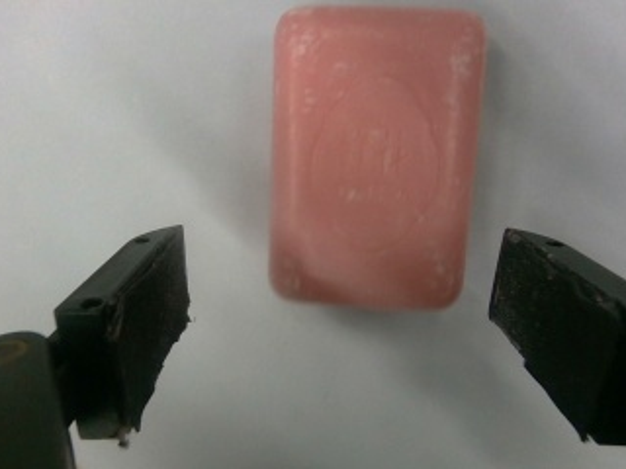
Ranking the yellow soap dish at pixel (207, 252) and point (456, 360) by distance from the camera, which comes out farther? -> I don't see any yellow soap dish in this image.
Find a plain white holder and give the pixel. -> I can't tell, because I don't see any plain white holder.
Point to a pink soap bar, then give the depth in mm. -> (376, 147), 109 millimetres
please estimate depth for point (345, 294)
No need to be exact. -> approx. 117 millimetres
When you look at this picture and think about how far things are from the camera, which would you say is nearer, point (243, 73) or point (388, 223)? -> point (388, 223)
